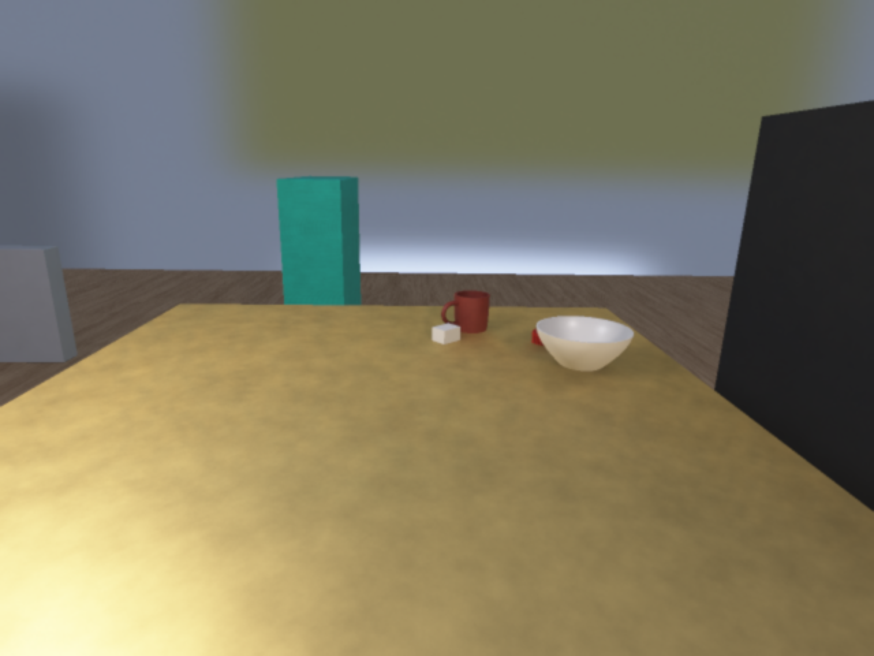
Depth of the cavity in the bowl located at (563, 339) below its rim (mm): 62 millimetres
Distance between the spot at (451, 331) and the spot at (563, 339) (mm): 258 millimetres
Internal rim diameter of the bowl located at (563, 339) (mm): 163 millimetres
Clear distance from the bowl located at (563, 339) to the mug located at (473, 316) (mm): 160 millimetres
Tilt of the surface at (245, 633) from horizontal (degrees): 0°
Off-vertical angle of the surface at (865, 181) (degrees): 0°
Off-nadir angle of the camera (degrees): 74°
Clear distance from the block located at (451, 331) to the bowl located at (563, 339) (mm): 171 millimetres
